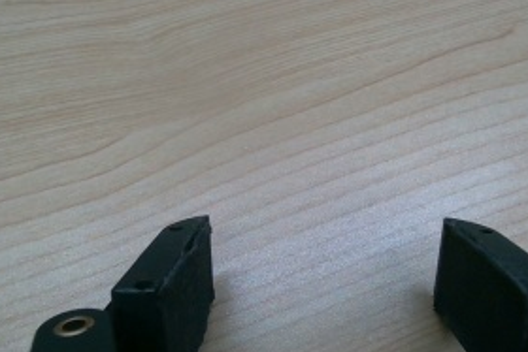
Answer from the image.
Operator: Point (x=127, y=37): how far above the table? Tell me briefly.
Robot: It's 0.0 cm up.
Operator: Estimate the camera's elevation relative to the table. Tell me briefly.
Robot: It's 10.2 cm up.
